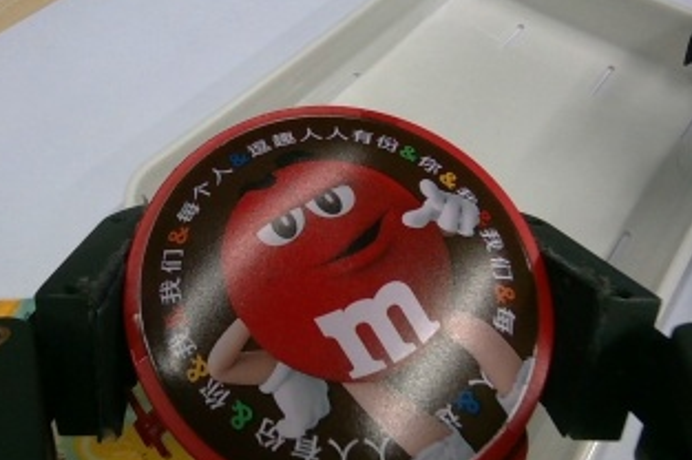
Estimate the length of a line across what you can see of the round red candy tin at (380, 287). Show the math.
Real size ≈ 6.6 cm
Edges: (127, 287), (547, 287)
Size in pixels = 547 - 127 = 420 px
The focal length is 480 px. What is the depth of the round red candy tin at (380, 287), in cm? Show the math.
Depth = focal length * real size / size in pixels = 480 * 6.6 / 420 = 7.5 cm
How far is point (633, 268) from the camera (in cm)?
23.2
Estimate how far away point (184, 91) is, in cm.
30.9
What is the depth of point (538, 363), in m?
0.071
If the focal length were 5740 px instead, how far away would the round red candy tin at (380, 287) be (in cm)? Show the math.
Depth = focal length * real size / size in pixels = 5740 * 6.6 / 420 = 90.2 cm
